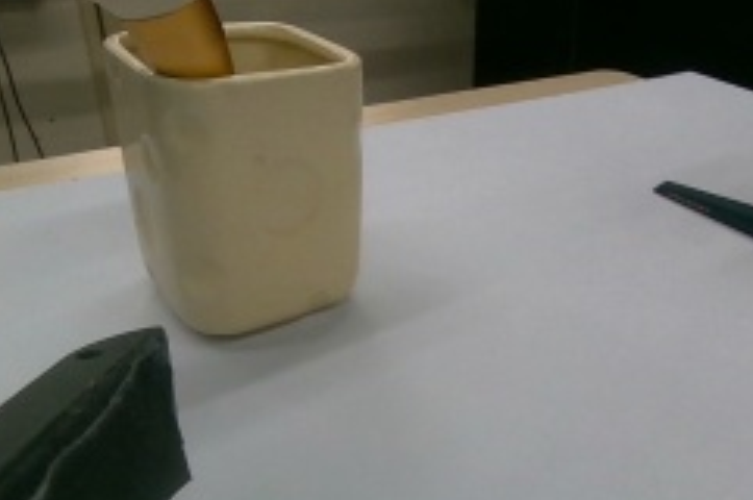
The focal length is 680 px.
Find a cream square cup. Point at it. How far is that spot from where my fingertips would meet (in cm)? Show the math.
Where the fingertips would meet: at (477, 354), depth: about 11.4 cm
Cream square cup: at (242, 142), depth: about 23.7 cm
Forward = object depth - fingertip depth = 23.7 - 11.4 = 12.3 cm
Right of the fingertips: about -7.2 cm
Down from the fingertips: about -6.6 cm
Total distance = sqrt(forward^2 + right^2 + down^2) = sqrt(12.3^2 + (-7.2)^2 + (-6.6)^2) = 15.7 cm
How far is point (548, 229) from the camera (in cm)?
38.8
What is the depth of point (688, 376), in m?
0.283
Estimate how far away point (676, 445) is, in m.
0.249
